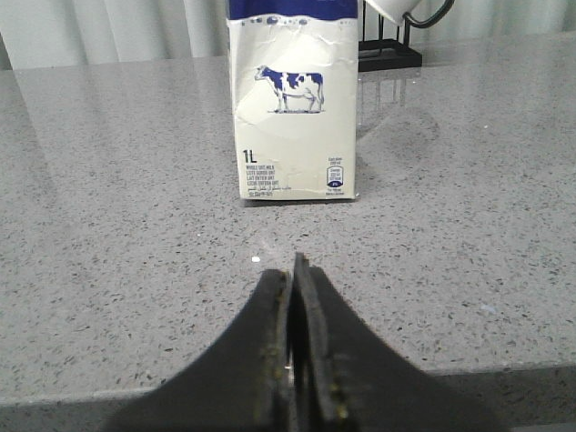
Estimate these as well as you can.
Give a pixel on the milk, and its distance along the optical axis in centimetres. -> x=291, y=107, 26 cm
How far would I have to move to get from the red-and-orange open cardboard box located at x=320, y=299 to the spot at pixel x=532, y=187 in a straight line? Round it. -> No red-and-orange open cardboard box in this image
